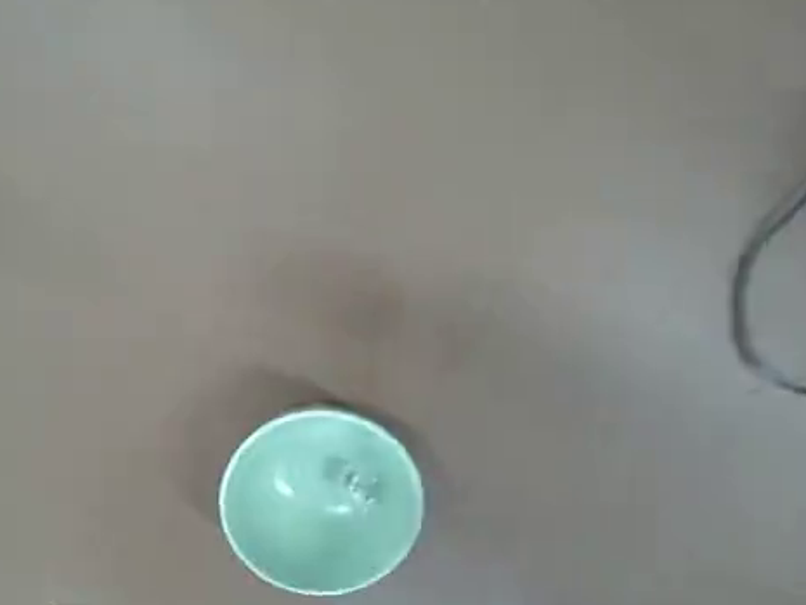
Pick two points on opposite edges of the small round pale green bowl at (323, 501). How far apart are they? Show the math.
Physical size ≈ 12.6 cm
Opposite edges: (219, 501), (423, 501)
Size in the image = 423 − 219 = 204 px
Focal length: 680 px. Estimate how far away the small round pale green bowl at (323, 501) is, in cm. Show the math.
Depth = focal length × physical size / size in the image = 680 × 12.6 / 204 = 42.0 cm
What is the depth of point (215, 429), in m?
0.45
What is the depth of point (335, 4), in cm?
37.3
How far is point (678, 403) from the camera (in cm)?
43.8
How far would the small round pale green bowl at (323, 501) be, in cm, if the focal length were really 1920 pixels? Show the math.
Depth = focal length × physical size / size in the image = 1920 × 12.6 / 204 = 118.6 cm
